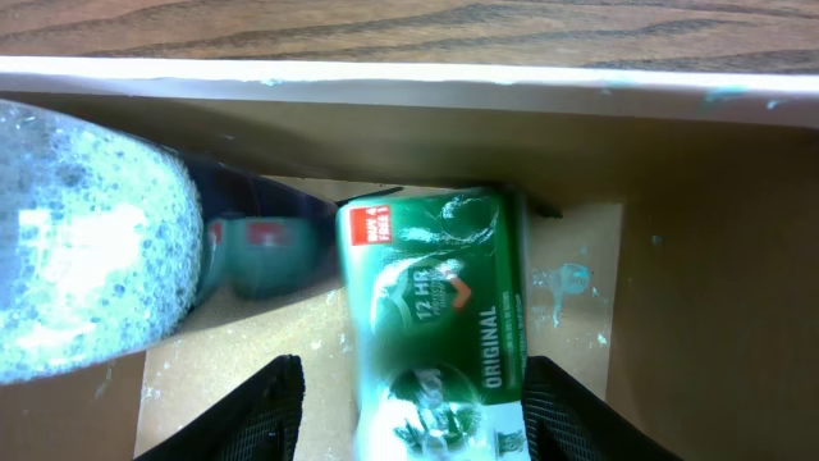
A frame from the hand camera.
How far should you strafe to line up with the packet at pixel (430, 249) (millimetres)?
7 millimetres right
How far off is the packet at pixel (430, 249) from whoever took this picture (millimetres)?
about 127 millimetres
